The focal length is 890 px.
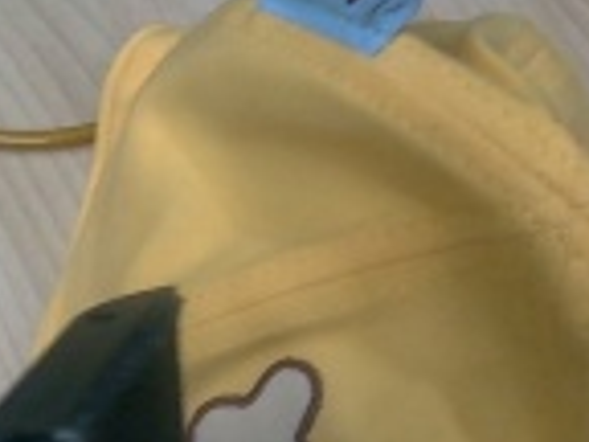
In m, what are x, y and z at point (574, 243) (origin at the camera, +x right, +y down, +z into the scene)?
(0.039, 0.003, 0.121)

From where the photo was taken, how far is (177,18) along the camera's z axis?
0.290 metres

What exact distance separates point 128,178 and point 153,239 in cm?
1.5

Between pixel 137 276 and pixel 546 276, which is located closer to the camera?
pixel 546 276

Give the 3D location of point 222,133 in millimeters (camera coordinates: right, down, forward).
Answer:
(-13, -17, 177)

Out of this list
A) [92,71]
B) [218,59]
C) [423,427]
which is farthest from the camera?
[92,71]

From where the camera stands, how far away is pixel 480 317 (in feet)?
0.486

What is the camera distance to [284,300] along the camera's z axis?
6.51 inches

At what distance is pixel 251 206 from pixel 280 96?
23 millimetres

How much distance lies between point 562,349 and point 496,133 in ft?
0.113

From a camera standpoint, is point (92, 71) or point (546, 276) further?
point (92, 71)

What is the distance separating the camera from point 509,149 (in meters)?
0.129

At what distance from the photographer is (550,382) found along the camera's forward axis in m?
0.141

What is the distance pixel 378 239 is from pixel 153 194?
0.176ft

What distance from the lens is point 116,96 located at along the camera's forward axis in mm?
250

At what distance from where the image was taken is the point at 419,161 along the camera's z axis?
0.477 feet

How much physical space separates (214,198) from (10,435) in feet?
0.366

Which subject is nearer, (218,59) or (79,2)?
(218,59)

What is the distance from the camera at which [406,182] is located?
152 mm

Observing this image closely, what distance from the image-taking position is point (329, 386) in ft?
0.526

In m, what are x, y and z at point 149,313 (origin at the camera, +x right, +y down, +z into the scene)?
(-0.015, 0.010, 0.095)

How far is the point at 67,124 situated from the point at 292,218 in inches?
4.97

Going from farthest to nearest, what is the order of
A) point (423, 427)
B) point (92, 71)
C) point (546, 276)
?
1. point (92, 71)
2. point (423, 427)
3. point (546, 276)
